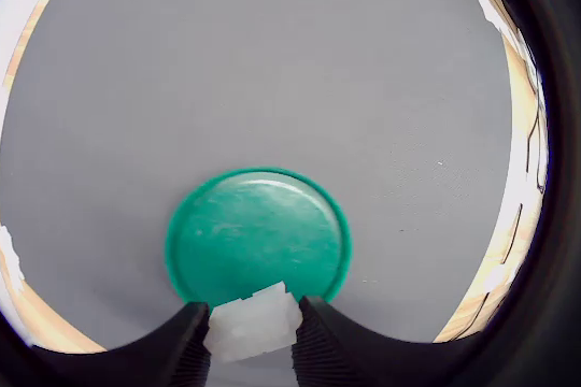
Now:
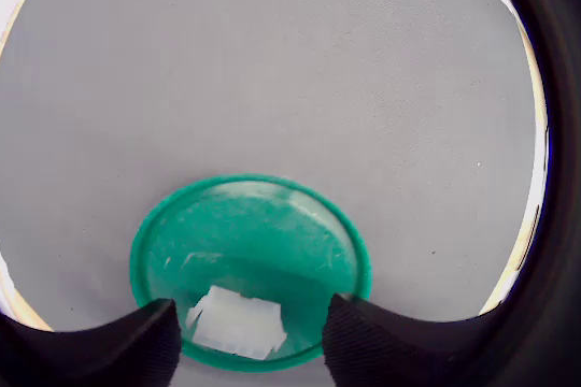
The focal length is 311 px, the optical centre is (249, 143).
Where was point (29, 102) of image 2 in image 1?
[58, 115]
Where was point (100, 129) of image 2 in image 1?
[137, 144]
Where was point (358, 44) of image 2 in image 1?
[343, 82]
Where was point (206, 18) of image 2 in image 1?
[226, 58]
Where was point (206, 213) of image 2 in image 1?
[228, 209]
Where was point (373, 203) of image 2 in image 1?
[352, 202]
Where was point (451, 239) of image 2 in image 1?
[419, 232]
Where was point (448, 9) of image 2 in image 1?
[424, 44]
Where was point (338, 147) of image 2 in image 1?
[325, 161]
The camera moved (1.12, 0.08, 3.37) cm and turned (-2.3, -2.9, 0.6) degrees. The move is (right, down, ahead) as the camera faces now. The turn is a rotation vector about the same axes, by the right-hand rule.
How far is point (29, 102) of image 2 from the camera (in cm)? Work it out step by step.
Match in image 1: (58, 115)
Lens distortion: too large to triangulate
Depth by eye ~ 11.0 cm
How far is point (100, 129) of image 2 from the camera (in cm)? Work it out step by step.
Match in image 1: (137, 144)
Lens distortion: too large to triangulate
Depth by eye ~ 10.2 cm
